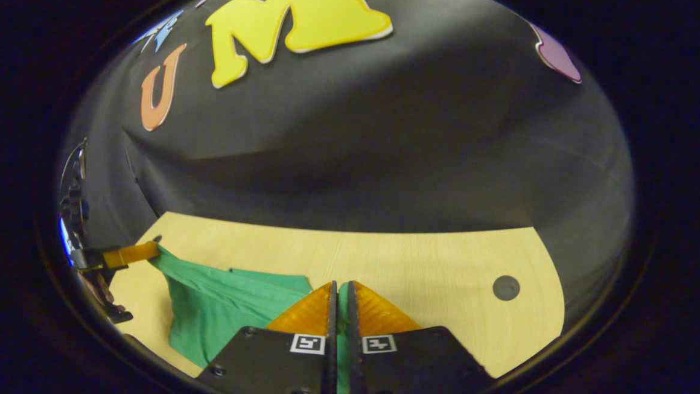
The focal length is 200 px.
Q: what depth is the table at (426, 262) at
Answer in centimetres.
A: Around 26.6 cm
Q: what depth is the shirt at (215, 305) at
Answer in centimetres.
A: Around 19.6 cm
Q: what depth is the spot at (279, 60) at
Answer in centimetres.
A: Around 20.3 cm
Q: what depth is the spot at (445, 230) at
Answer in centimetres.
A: Around 34.0 cm
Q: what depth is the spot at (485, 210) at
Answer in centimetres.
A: Around 28.7 cm
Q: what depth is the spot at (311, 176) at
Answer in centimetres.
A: Around 33.3 cm
